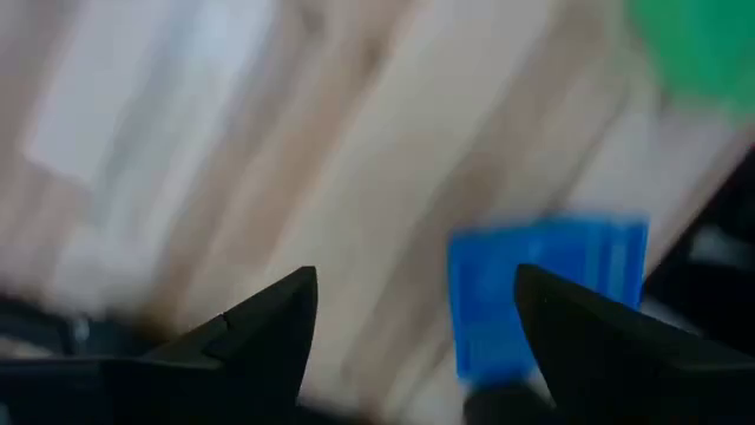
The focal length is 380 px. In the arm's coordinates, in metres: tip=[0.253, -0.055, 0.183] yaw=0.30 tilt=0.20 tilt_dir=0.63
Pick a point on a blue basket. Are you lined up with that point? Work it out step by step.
Blue basket: at (588, 249)
Going straight down, the gripper lands at: (347, 171)
Offset right in the picture ≈ 0.200 m
Offset up in the picture ≈ -0.068 m
Picture right, in the arm's axes = (cos(yaw), sin(yaw)) = (cos(0.30), sin(0.30)) = (0.955, 0.296)
Picture up, in the arm's axes = (-sin(yaw), cos(yaw)) = (-0.296, 0.955)
Move = offset right · picture right + offset up · picture up = 0.200 · (0.955, 0.296) + (-0.068) · (-0.296, 0.955) = (0.211, -0.006) m
Goal = tip + move = (0.253, -0.055) + (0.211, -0.006) = (0.464, -0.061) m
Distance to move = √(0.211² + (-0.006)²) = 0.211 m
Lined up (within 0.02 m)? 0.211 ≥ 0.02, so no
